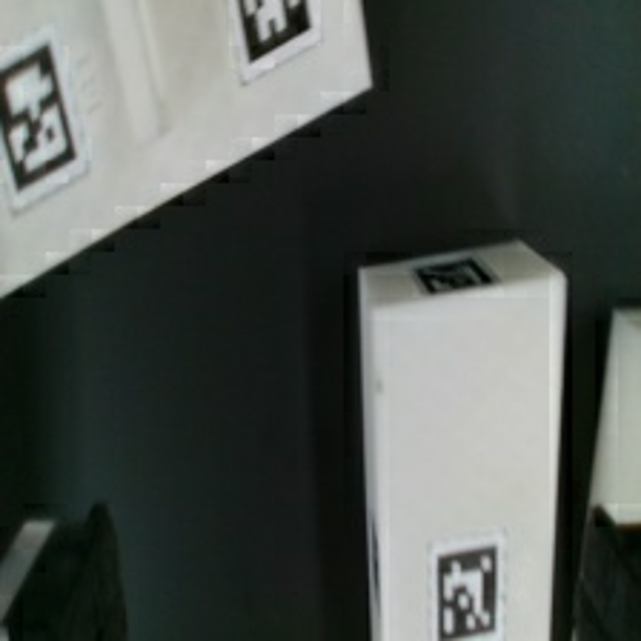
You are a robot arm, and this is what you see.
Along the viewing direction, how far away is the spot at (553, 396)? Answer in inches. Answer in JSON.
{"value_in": 5.5}
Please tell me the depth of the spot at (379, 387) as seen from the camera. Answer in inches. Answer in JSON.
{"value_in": 5.4}
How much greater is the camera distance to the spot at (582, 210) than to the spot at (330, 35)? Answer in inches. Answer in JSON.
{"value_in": 1.0}
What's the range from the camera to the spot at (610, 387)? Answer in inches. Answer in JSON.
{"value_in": 6.7}
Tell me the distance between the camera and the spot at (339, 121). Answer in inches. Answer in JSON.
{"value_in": 6.0}
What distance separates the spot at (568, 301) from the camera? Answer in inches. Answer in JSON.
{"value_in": 6.6}
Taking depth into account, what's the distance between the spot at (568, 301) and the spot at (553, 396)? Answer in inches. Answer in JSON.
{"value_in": 1.4}
